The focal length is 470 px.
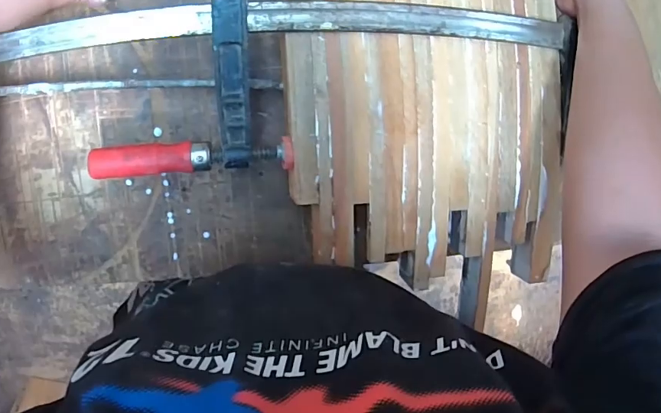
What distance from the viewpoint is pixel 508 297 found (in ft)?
5.467

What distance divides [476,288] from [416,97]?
20.2 centimetres

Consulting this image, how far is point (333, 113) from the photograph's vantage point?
1.278 ft

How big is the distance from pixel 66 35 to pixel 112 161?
0.116m

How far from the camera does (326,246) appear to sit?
41.4 centimetres

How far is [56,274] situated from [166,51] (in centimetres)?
26.9

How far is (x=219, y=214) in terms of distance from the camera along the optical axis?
47.6 cm

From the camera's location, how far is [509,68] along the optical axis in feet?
1.364

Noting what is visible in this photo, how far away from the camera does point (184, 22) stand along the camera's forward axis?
0.339m

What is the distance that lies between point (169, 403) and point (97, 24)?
294 mm

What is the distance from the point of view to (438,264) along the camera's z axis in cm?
44.3

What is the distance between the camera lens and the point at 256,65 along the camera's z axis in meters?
0.450

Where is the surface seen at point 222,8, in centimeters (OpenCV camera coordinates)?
(-7.8, -15.6, 33.8)

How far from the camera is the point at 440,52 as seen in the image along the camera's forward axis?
0.400 metres

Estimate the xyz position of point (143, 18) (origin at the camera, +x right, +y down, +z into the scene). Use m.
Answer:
(-0.141, -0.153, 0.332)

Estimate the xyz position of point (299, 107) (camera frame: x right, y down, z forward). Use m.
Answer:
(-0.024, -0.081, 0.383)
